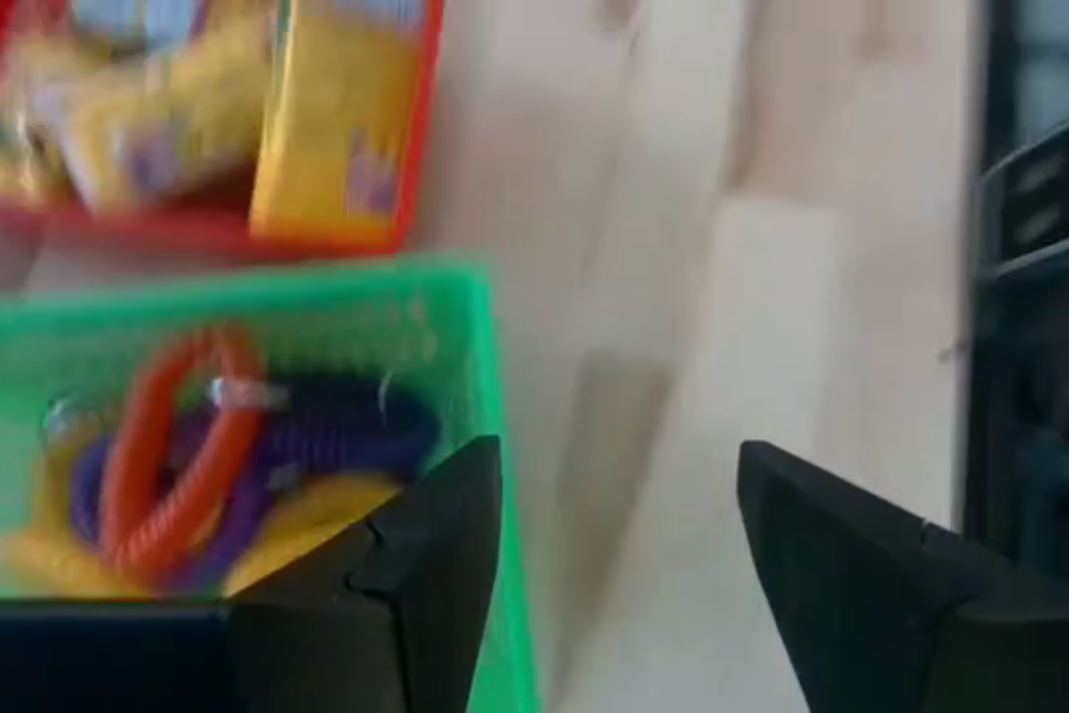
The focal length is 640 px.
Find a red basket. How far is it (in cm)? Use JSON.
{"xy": [200, 224], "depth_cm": 16.6}
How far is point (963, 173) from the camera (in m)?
0.245
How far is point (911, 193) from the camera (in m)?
0.241
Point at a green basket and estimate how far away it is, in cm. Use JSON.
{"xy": [392, 315], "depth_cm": 17.4}
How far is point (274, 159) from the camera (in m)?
0.171
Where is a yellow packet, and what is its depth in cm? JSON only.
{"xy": [341, 98], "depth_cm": 17.5}
